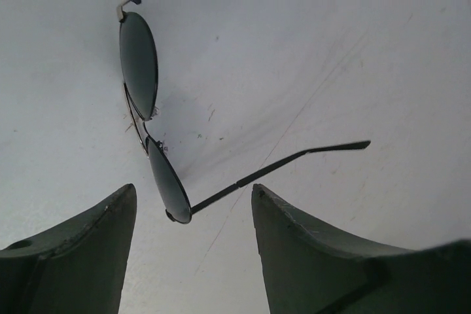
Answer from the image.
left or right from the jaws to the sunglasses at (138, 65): left
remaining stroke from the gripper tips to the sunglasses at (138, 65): 53 mm
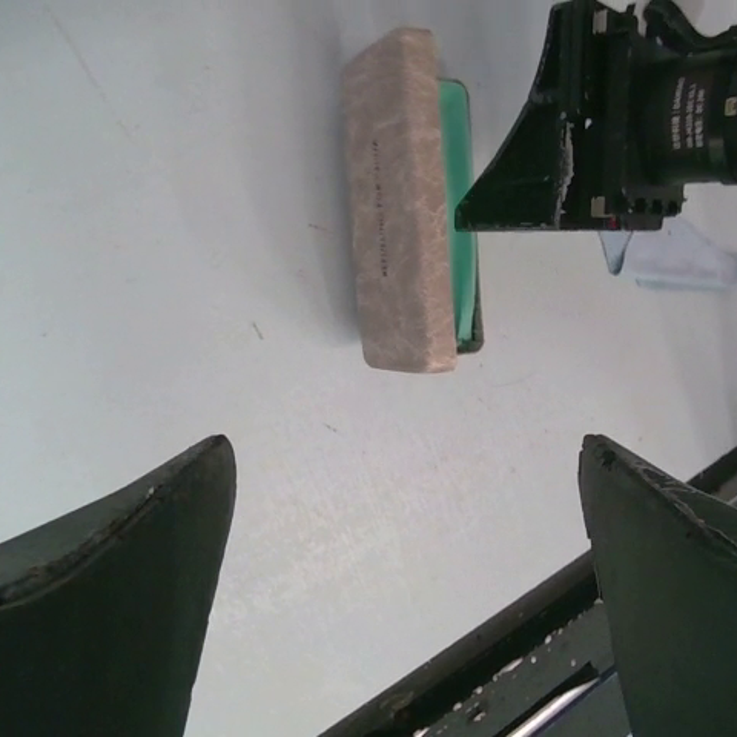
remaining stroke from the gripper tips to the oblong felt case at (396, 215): 180 mm
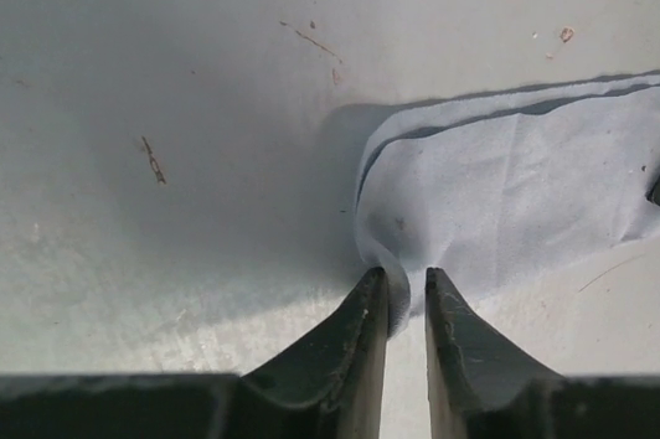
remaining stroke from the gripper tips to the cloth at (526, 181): 28 mm
